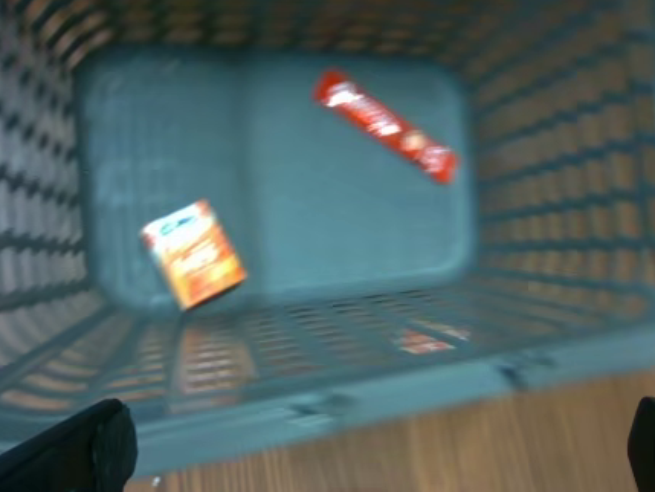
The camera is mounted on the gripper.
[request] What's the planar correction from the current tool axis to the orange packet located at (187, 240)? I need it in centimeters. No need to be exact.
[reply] The gripper should go 16 centimeters to the left and 9 centimeters down.
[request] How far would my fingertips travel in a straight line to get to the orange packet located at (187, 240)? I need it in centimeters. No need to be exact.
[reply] The gap is 34 centimeters.
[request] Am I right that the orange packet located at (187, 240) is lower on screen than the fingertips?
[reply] No.
